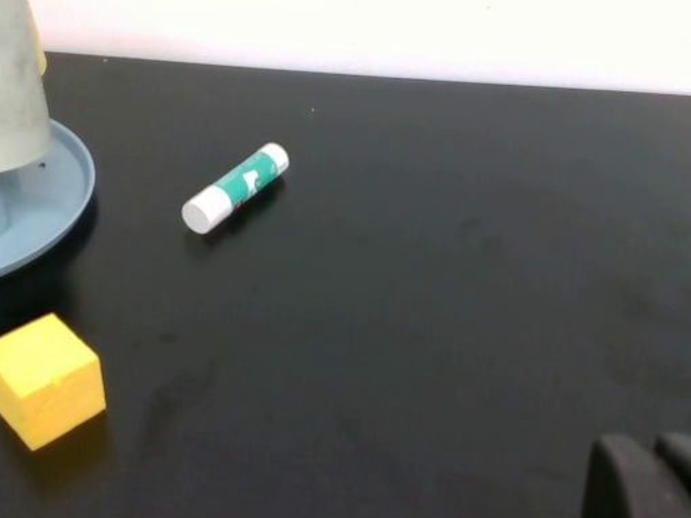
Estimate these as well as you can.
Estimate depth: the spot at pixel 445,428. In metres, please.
Roughly 0.376 metres
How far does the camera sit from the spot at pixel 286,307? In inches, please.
Roughly 16.8 inches
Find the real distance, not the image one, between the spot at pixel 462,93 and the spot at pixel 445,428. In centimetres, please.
Roughly 33.5 centimetres
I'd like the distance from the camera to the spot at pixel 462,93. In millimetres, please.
Roughly 637 millimetres
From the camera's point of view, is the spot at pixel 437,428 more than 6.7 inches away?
Yes
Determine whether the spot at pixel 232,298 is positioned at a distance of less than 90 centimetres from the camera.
Yes
